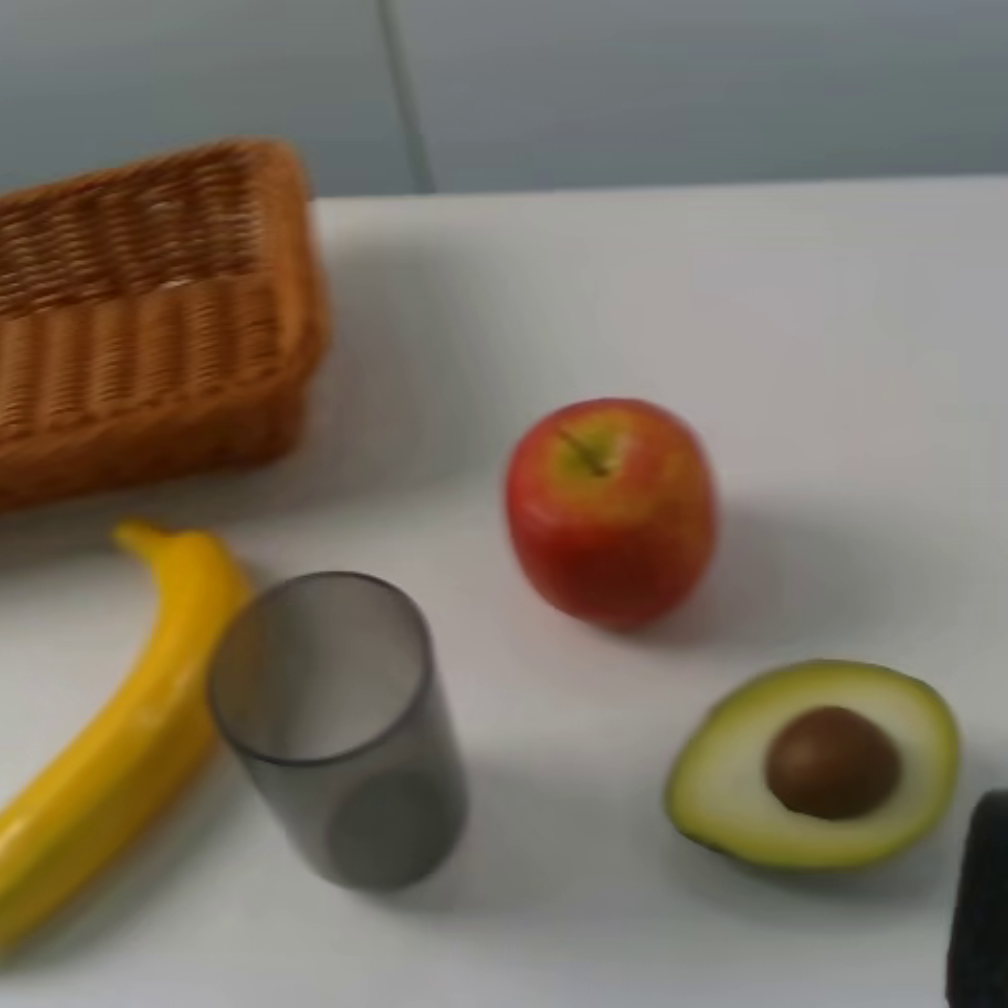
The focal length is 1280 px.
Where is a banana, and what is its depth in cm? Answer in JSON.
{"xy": [129, 738], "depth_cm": 45.4}
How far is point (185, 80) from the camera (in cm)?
82.2
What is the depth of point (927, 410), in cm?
54.1
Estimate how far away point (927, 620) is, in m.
0.472
